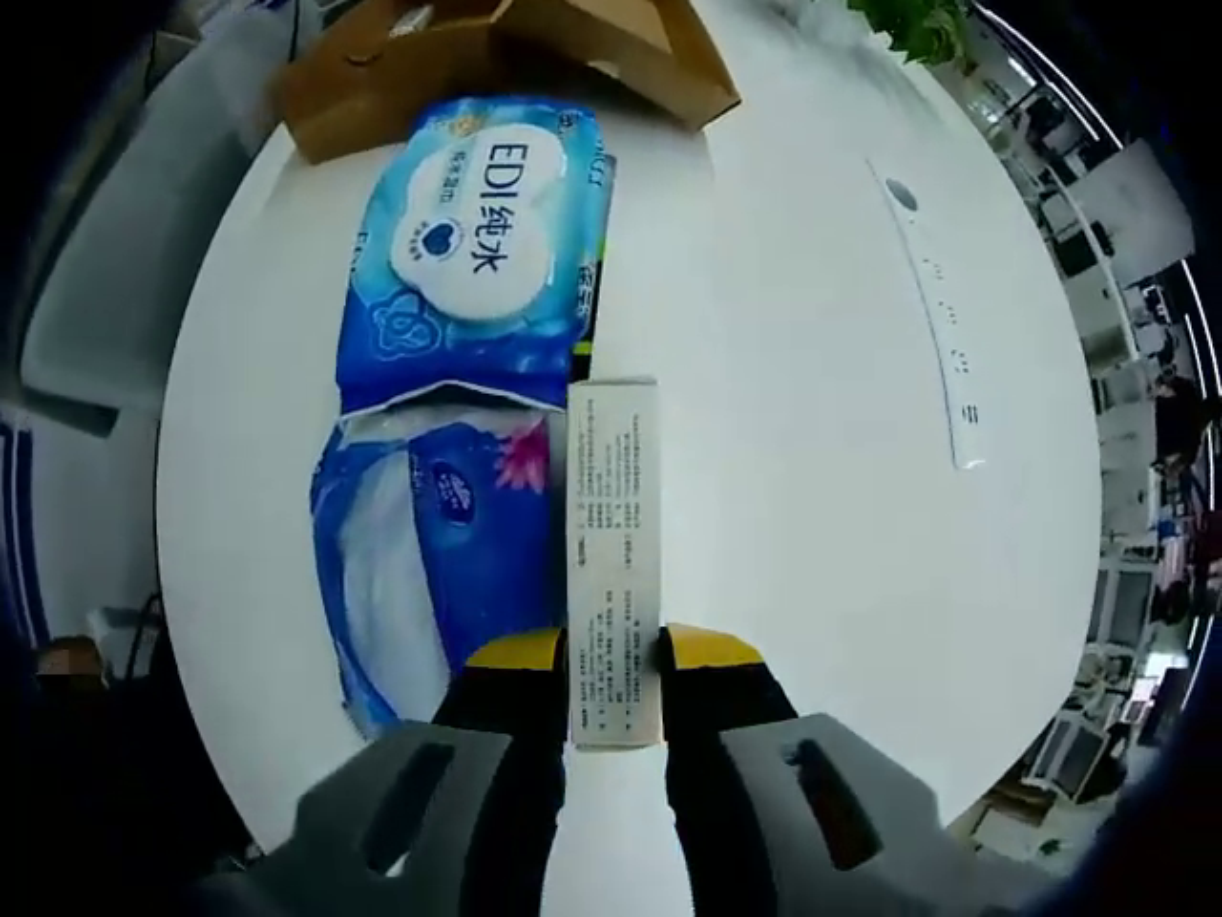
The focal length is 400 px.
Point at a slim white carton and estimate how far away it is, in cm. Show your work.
Location: (615, 554)
Opposite edges: (568, 565), (659, 565)
Apparent size = 659 - 568 = 91 px
Real size ~ 2.6 cm
Distance = focal length * real size / apparent size = 400 * 2.6 / 91 = 11.4 cm
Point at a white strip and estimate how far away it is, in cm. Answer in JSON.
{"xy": [936, 316], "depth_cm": 22.6}
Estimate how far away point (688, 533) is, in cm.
18.1
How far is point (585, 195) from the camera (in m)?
0.152
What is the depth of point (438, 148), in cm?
14.3
